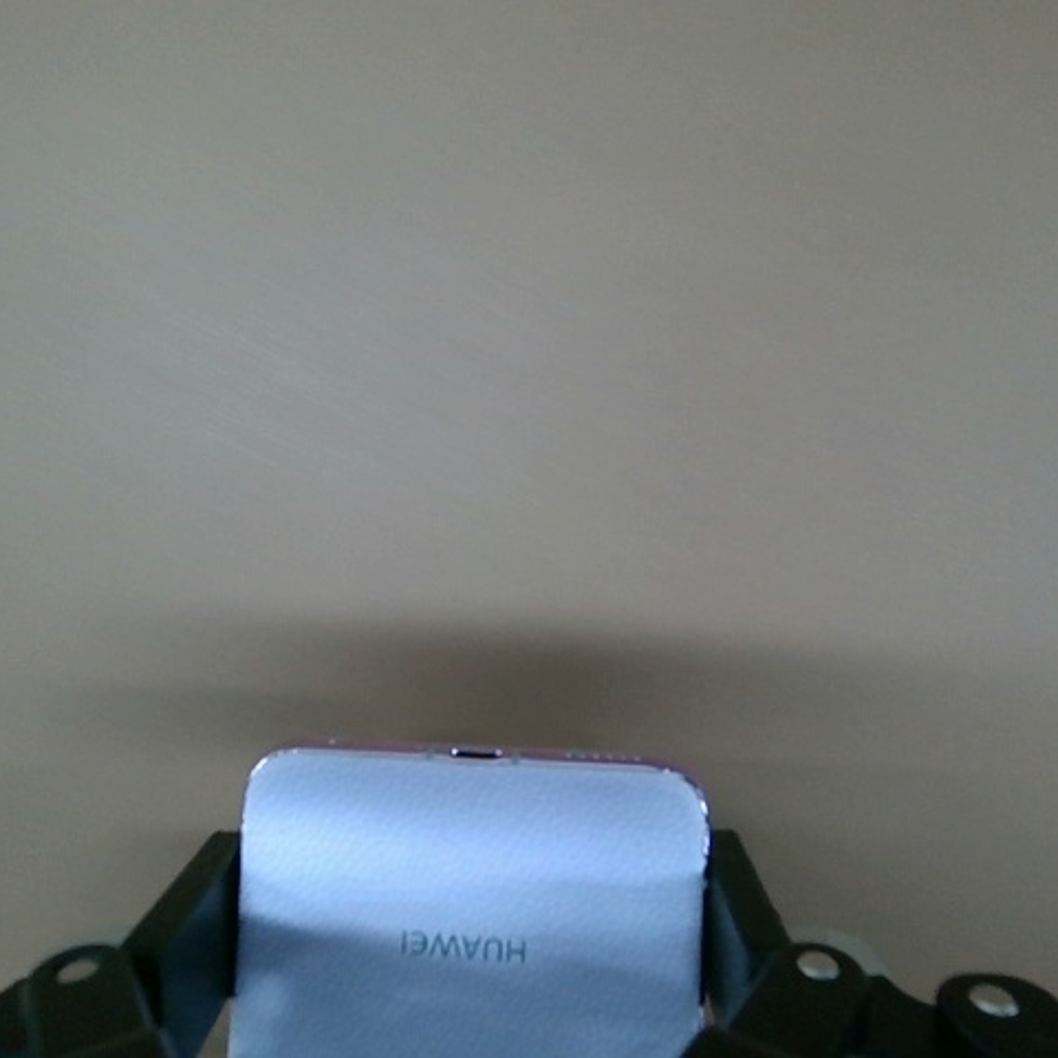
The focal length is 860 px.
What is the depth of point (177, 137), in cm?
20.9
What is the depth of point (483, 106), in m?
0.215
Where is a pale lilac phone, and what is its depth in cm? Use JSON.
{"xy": [448, 902], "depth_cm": 12.7}
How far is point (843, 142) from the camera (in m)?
0.224
